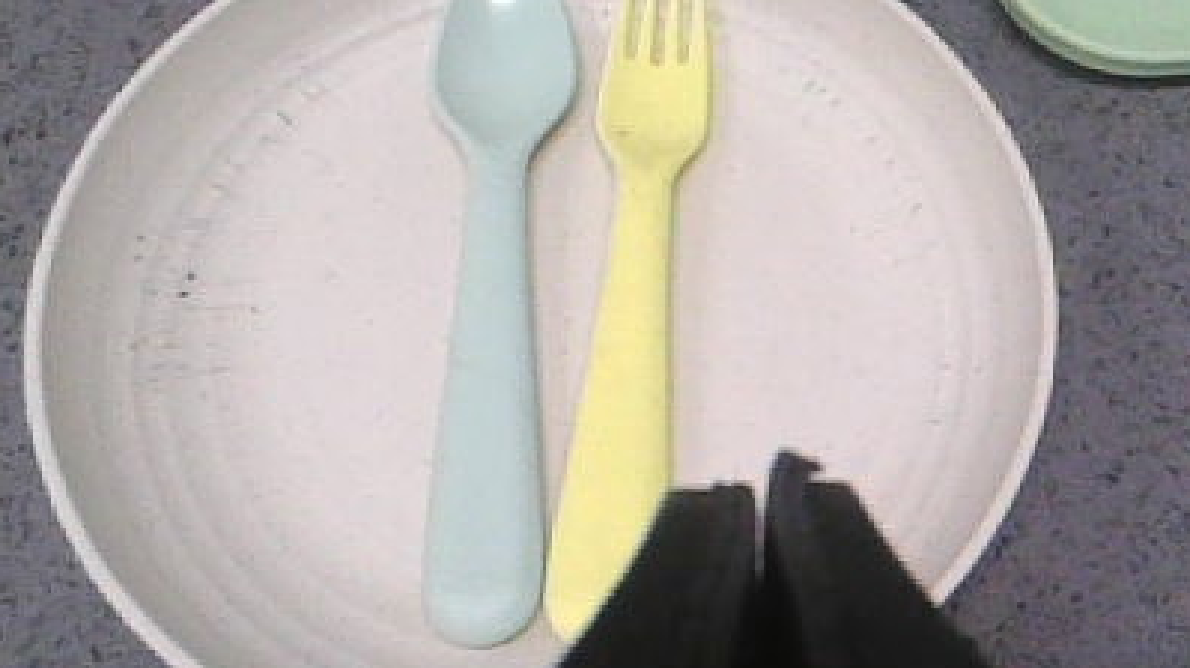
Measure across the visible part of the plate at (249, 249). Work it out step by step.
Actual span ≈ 19.7 cm
Opposite edges: (47, 477), (1008, 134)
Apparent span = √((1008 - 47)² + (477 - 134)²) = 1020 px
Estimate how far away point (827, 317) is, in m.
0.318
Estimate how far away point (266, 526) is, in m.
0.284
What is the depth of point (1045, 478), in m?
0.302
